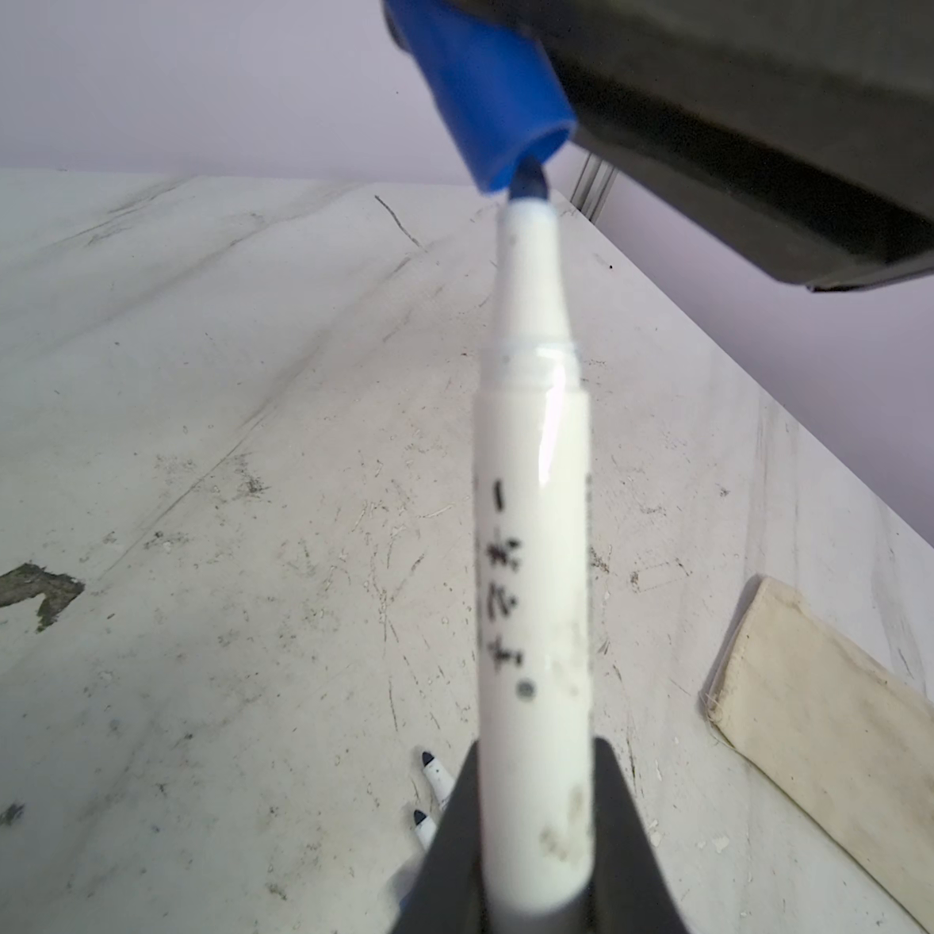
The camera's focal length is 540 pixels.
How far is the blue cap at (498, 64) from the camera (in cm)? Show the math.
True size ≈ 1.3 cm
Opposite edges: (434, 101), (535, 44)
Size in pixels = √((535 − 434)² + (101 − 44)²) = 116 px
Depth = focal length × true size / size in pixels = 540 × 1.3 / 116 = 6.1 cm
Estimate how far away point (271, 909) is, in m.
0.177
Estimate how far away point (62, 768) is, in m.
0.176
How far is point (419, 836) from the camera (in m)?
0.202
